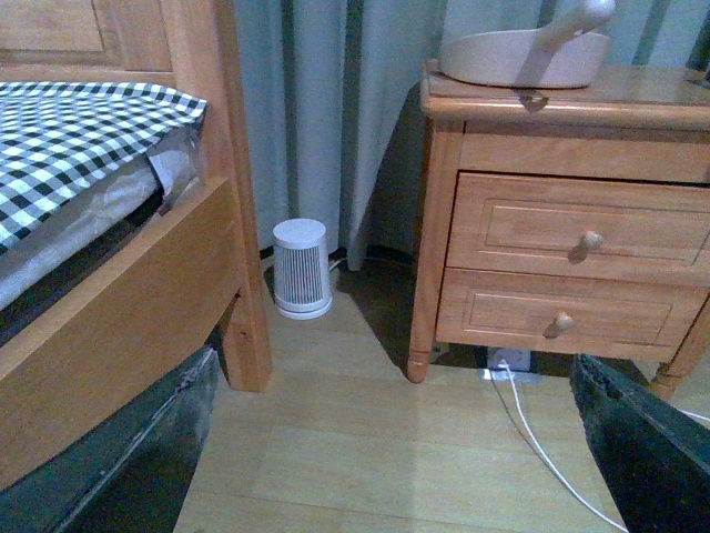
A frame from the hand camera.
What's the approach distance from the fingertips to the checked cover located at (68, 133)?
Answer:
301 mm.
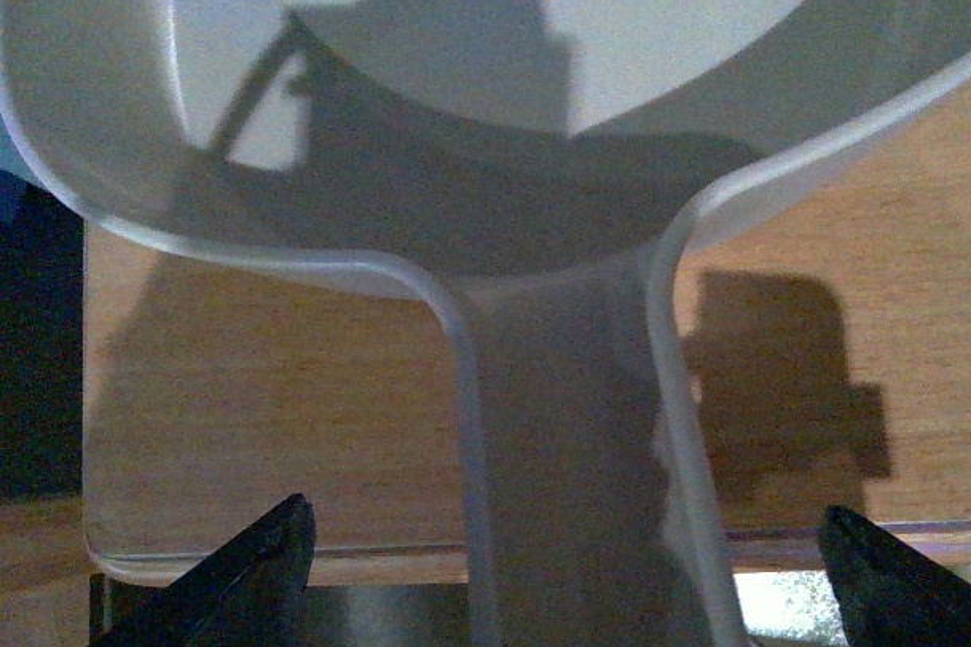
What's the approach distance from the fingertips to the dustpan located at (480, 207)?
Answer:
83 mm.
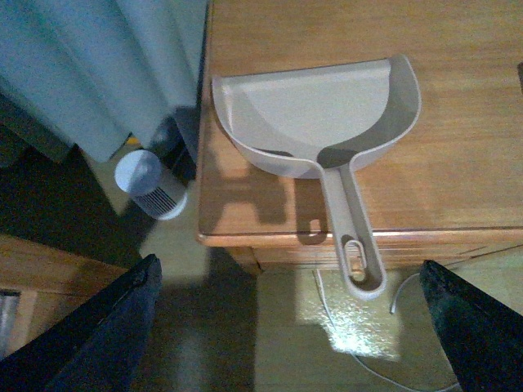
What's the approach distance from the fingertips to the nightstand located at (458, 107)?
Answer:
311 mm.
